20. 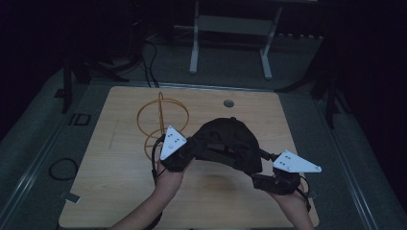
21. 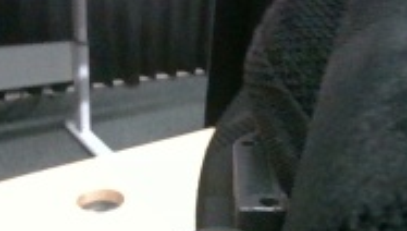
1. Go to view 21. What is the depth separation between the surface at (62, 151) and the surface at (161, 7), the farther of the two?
0.63 m
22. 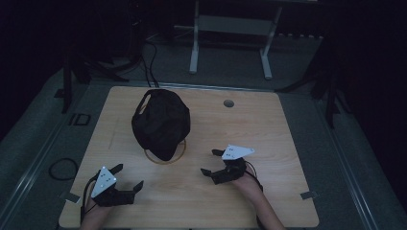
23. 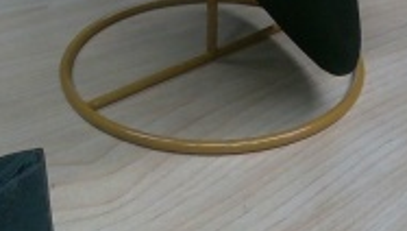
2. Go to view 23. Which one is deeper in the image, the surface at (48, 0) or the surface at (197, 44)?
The surface at (48, 0)
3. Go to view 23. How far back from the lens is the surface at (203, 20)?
0.30 m
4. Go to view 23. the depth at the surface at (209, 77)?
0.25 m
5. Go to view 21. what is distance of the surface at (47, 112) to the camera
2.23 m
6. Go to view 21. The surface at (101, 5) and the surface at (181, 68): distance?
0.61 m
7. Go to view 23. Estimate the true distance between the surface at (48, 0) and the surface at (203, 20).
0.11 m
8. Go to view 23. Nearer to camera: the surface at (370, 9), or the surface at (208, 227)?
The surface at (208, 227)
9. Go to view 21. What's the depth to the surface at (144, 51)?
2.57 m
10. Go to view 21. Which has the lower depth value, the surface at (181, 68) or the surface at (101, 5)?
The surface at (101, 5)
